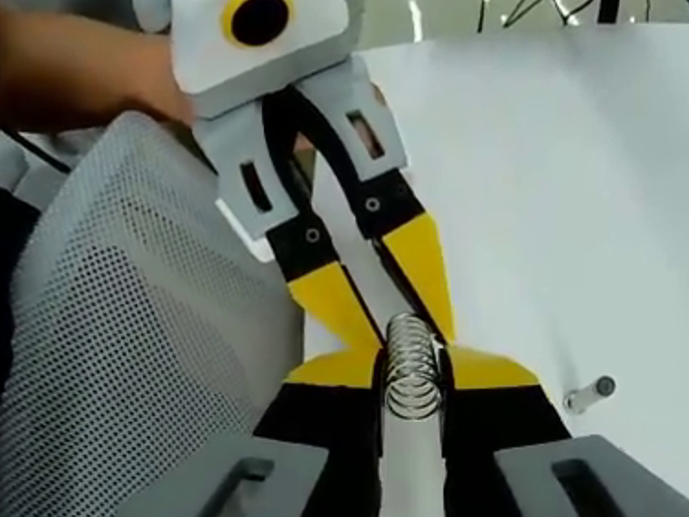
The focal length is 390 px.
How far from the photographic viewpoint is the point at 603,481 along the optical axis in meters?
0.046

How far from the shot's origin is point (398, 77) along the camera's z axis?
406 mm

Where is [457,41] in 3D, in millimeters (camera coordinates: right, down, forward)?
(140, -273, 421)

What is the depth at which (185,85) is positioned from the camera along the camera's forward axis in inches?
5.18

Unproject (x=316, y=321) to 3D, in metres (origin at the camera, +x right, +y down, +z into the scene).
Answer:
(-0.021, 0.046, 0.281)

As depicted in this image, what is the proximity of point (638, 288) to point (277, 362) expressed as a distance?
0.265 meters

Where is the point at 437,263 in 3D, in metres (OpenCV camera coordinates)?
(0.033, 0.002, 0.138)

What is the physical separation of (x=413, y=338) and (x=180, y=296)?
162 millimetres

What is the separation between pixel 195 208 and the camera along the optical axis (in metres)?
0.242

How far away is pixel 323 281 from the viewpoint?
13.9cm

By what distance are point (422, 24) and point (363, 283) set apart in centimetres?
204.6

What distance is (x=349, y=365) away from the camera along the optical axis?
0.342 ft

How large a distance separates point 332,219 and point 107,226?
186mm

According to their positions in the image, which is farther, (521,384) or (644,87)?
(644,87)

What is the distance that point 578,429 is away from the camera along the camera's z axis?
191 mm

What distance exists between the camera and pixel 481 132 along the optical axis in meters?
0.331

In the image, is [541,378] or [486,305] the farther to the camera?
[486,305]

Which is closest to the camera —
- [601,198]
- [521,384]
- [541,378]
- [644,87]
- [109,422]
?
[521,384]

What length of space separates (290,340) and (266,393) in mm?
46

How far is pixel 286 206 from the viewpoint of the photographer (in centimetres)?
14.7

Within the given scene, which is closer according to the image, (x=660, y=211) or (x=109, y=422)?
(x=109, y=422)

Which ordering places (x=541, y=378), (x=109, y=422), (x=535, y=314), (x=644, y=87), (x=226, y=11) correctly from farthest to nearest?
1. (x=644, y=87)
2. (x=535, y=314)
3. (x=541, y=378)
4. (x=109, y=422)
5. (x=226, y=11)
